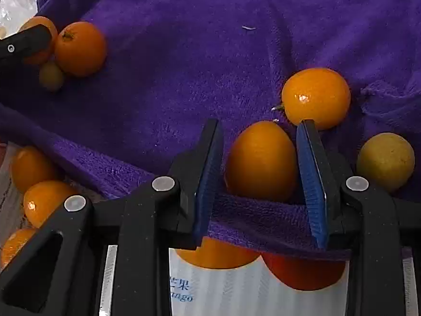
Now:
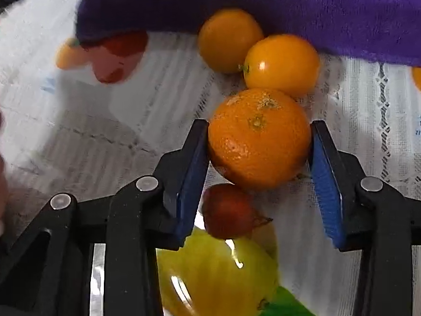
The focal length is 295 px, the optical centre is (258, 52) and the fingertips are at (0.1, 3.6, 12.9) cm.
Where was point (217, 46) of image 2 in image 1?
[18, 180]
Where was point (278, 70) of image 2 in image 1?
[39, 214]
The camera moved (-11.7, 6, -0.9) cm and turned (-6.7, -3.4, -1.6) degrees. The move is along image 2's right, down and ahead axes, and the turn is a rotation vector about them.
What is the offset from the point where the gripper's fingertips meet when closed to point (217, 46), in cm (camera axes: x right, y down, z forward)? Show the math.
Same point in image 1: (18, 180)
Lens distortion: too large to triangulate
Estimated depth ≈ 14.2 cm
Right of the camera = (x - centre x) × depth / focal length = (217 - 258) × 14.2 / 295 = -2.0 cm
Down from the camera = (y - centre y) × depth / focal length = (46 - 52) × 14.2 / 295 = -0.3 cm
Offset = (right, down, depth) - fingertips = (-2.0, -0.3, 14.2) - (0.1, 3.6, 12.9) = (-2.1, -3.9, 1.3) cm
Between the fingers? no
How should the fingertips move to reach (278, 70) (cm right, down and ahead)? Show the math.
Same point in image 1: (39, 214)
Lens distortion: too large to triangulate
Estimated depth ≈ 12.5 cm
Right of the camera = (x - centre x) × depth / focal length = (278 - 258) × 12.5 / 295 = 0.8 cm
Down from the camera = (y - centre y) × depth / focal length = (70 - 52) × 12.5 / 295 = 0.8 cm
Offset = (right, down, depth) - fingertips = (0.8, 0.8, 12.5) - (0.1, 3.6, 12.9) = (0.7, -2.8, -0.4) cm
Between the fingers? no
